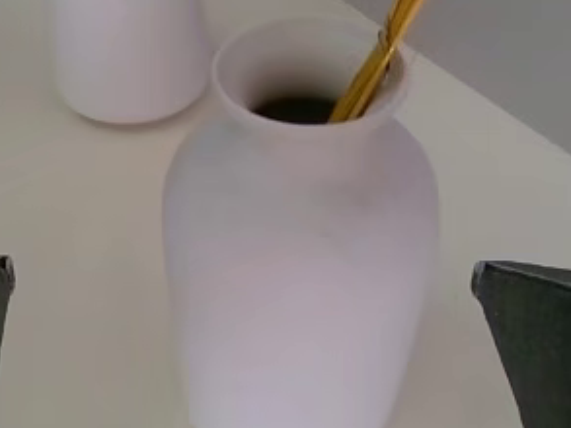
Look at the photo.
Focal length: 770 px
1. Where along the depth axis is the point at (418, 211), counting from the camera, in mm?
Approximately 201 mm.
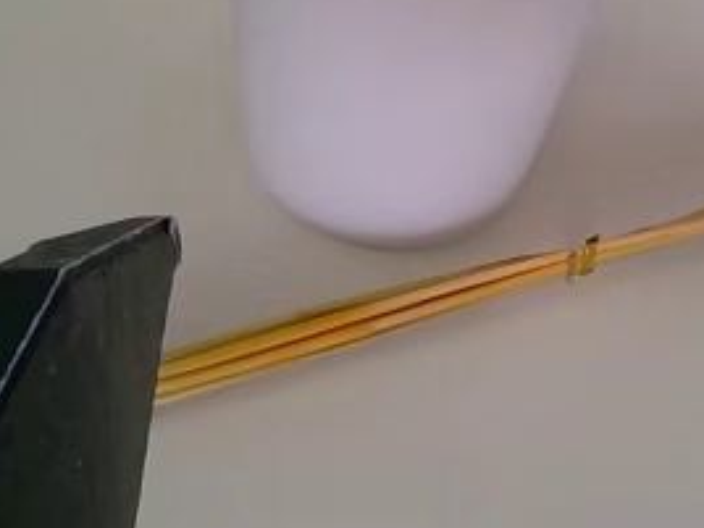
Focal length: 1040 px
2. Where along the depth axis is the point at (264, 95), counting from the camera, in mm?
Approximately 217 mm.
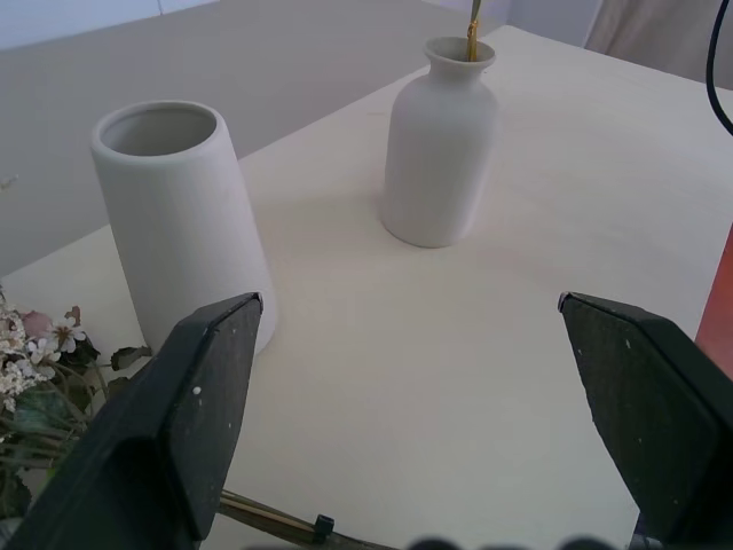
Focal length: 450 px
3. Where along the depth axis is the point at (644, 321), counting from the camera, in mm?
Approximately 75 mm.
